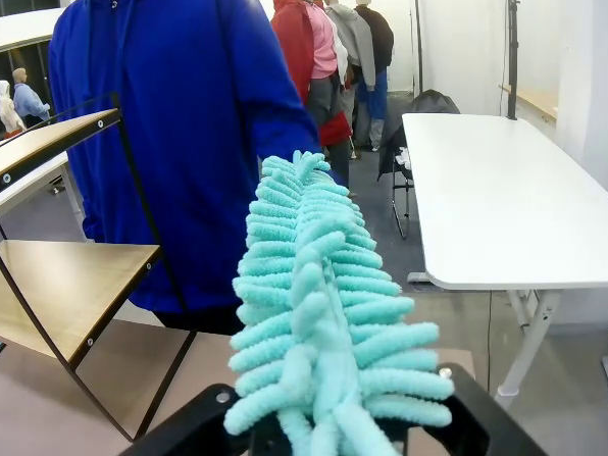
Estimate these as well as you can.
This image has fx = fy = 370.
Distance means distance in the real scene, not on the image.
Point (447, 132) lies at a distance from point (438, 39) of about 2551 mm.
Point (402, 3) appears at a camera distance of 3554 mm.
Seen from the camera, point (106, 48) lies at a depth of 478 mm.
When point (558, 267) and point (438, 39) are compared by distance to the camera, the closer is point (558, 267).
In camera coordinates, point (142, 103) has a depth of 508 mm.
